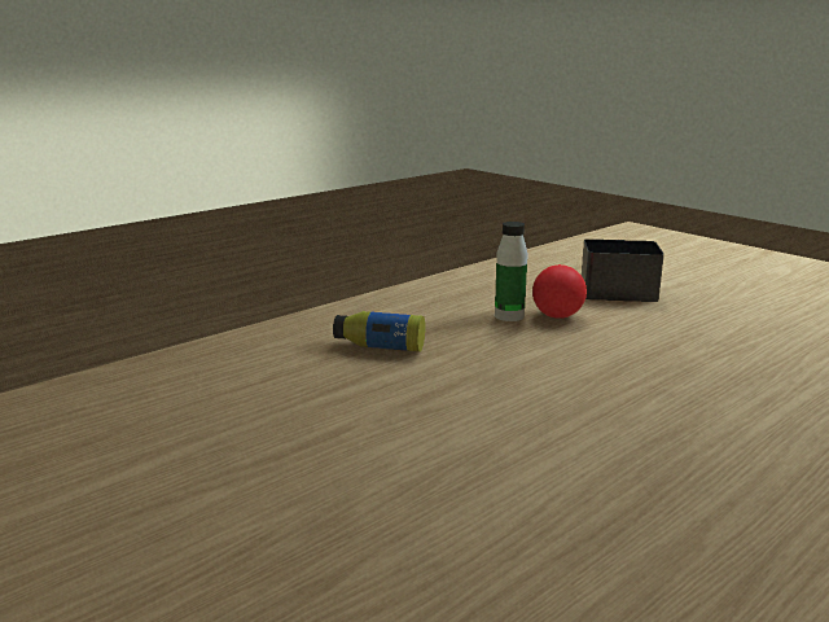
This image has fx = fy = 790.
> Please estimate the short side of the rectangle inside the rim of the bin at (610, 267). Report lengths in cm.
7.7
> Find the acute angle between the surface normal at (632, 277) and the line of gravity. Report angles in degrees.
90
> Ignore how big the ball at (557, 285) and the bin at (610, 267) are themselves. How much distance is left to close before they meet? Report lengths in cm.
5.9
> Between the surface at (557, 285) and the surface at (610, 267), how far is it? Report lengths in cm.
14.0
